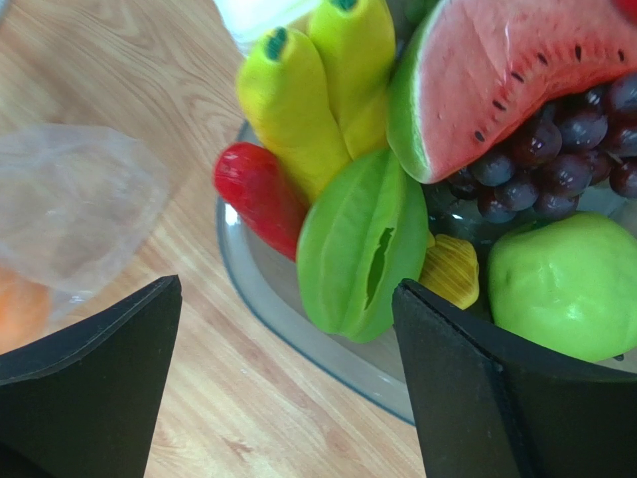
What distance is the banana @ (314, 89) from the camera at, in metres? Round it. Leave out the unit.
0.16
Quick one: depth of the red pepper @ (260, 194), in metres? Round it. Leave out the unit.
0.20
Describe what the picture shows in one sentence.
A dark two-fingered gripper is held over a clear tray of fake-looking fruit and vegetables on a wooden surface, with a see-through plastic bag off to the left.
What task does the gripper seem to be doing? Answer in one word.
Grasping
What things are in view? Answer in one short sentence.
There are yellow banana-like fruits, a watermelon slice, dark grapes, a green star fruit, a green apple-like fruit, a red pepper, a tray, a plastic bag and gripper fingers.
Estimate how far the grey tray @ (284, 299) lies from the red pepper @ (260, 194) in the physical scene. Report lengths in metres. Round it. Leave out the unit.
0.06
